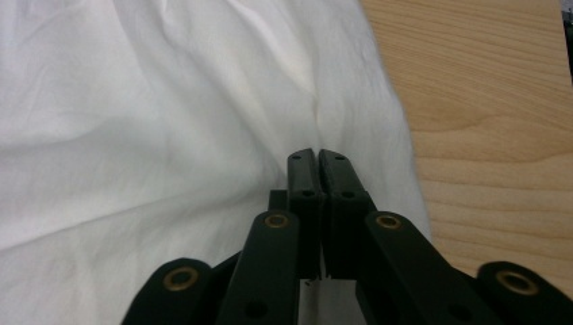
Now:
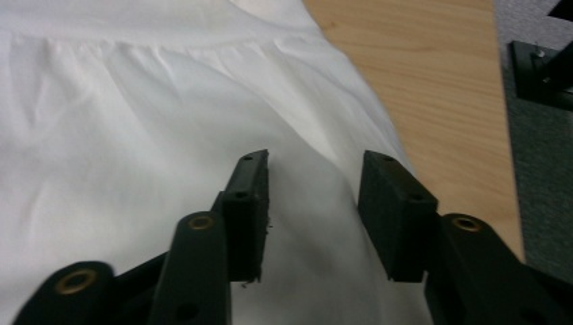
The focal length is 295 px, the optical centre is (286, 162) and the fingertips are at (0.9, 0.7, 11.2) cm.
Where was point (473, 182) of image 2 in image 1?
[532, 117]
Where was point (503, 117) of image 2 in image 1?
[565, 53]
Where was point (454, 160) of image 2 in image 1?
[511, 95]
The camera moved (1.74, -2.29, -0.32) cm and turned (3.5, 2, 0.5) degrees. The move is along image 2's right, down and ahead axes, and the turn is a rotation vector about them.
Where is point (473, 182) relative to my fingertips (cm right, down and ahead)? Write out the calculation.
Match in image 1: (532, 117)
Lens distortion: small
Corrected for the turn = (532, 117) rotated by (-3.5, -2, -0.5) degrees = (513, 134)
Shift in y = 134 - 182 = -48 px
Pixels from centre = 134 - 162 = -28 px
Depth = (focal length × move down - pixels from centre × move ahead) / shift = (295 × (-2.29) - (-28) × (-0.32)) / (-48) = (-675.55 - 8.96) / (-48) = -684.51 / (-48) = 14.3 cm
Right of the camera = (x - centre x) × depth / focal length = (473 - 286) × 14.3 / 295 = 9.1 cm
Down from the camera = (y - centre y) × depth / focal length = (182 - 162) × 14.3 / 295 = 1.0 cm
From the fingertips = (right, down, depth) - fingertips = (9.1, 1.0, 14.3) - (0.9, 0.7, 11.2) = (8.2, 0.3, 3.1) cm
Between the fingers? no
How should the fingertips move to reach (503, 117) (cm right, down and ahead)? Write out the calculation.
Match in image 1: (565, 53)
Lens distortion: small
Corrected for the turn = (565, 53) rotated by (-3.5, -2, -0.5) degrees = (540, 74)
Shift in y = 74 - 117 = -43 px
Pixels from centre = 74 - 162 = -88 px
Depth = (focal length × move down - pixels from centre × move ahead) / shift = (295 × (-2.29) - (-88) × (-0.32)) / (-43) = (-675.55 - 28.16) / (-43) = -703.71 / (-43) = 16.4 cm
Right of the camera = (x - centre x) × depth / focal length = (503 - 286) × 16.4 / 295 = 12.1 cm
Down from the camera = (y - centre y) × depth / focal length = (117 - 162) × 16.4 / 295 = -2.5 cm
From the fingertips = (right, down, depth) - fingertips = (12.1, -2.5, 16.4) - (0.9, 0.7, 11.2) = (11.2, -3.2, 5.2) cm
Between the fingers? no
